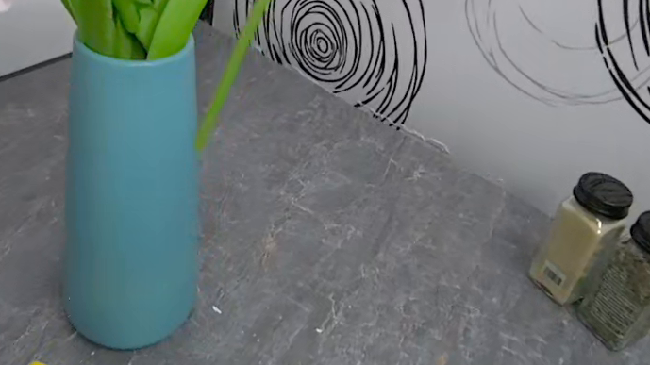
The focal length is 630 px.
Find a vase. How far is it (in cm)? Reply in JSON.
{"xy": [135, 163], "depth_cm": 38.1}
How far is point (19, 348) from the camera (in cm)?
45.3
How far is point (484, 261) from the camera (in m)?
0.587
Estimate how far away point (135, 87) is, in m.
0.357
